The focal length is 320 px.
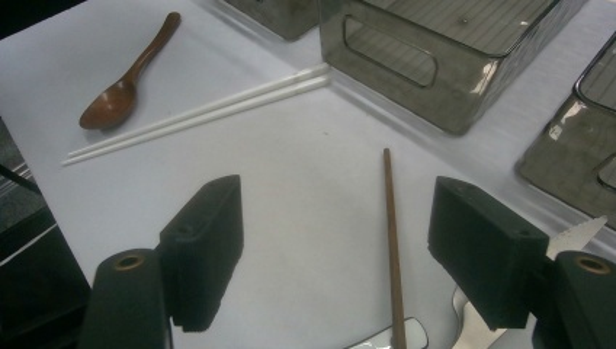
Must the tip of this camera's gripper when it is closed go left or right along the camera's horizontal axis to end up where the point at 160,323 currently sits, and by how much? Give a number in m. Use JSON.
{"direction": "left", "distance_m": 0.033}

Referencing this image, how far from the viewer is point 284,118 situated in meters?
0.27

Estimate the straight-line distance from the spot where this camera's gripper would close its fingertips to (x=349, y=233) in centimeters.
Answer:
10.9

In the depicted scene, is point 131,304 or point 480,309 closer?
point 131,304

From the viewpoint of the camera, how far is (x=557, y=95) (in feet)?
0.84

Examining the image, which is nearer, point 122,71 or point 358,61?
point 358,61

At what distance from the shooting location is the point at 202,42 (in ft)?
1.12

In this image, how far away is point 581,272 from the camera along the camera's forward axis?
6.1 centimetres

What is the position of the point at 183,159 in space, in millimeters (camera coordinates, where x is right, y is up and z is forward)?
(-103, 14, 263)

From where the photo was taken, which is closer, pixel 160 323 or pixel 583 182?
pixel 160 323

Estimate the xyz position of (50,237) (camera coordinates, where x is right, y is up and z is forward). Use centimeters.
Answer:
(-25.1, -6.1, 30.6)

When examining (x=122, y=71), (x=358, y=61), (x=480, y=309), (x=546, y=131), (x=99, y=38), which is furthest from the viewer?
(x=99, y=38)

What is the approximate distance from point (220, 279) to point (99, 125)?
0.873ft

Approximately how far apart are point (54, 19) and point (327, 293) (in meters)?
0.47

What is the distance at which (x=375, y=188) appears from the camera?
0.23 metres

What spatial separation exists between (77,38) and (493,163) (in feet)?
1.50

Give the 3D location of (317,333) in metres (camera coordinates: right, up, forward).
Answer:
(0.006, -0.093, 0.186)

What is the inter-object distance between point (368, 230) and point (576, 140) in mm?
128

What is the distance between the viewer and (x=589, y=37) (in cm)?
28.3

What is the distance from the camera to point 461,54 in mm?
189

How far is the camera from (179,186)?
249 millimetres

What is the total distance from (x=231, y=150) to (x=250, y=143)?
0.02 meters

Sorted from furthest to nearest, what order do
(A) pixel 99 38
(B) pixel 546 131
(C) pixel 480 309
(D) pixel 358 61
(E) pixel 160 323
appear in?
(A) pixel 99 38, (D) pixel 358 61, (B) pixel 546 131, (C) pixel 480 309, (E) pixel 160 323

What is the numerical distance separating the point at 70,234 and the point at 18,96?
0.20 meters

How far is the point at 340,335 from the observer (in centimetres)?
18.4

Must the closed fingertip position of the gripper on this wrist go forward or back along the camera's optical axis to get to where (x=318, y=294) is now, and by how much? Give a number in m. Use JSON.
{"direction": "forward", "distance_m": 0.085}

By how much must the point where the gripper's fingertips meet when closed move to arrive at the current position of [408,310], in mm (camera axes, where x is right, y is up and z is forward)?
(52, -72, 74)
